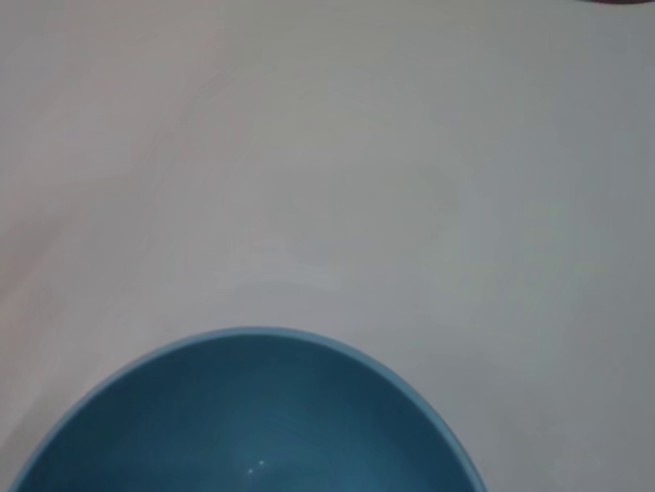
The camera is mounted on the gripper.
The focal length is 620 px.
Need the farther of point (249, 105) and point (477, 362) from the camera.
Point (249, 105).
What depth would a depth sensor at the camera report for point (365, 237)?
0.317m.
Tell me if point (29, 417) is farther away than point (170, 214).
No.
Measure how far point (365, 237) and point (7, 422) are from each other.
0.190m.
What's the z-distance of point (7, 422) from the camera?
0.288m.
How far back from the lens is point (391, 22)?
0.415m.
